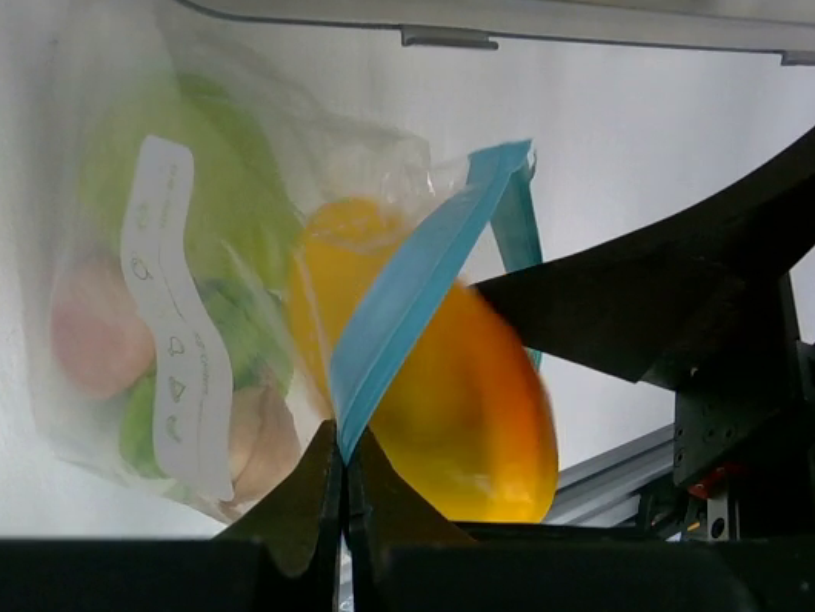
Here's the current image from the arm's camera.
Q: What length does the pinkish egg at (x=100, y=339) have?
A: 5.6 cm
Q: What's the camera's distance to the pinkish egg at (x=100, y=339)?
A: 25.9 cm
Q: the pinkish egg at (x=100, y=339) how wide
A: 3.8 cm
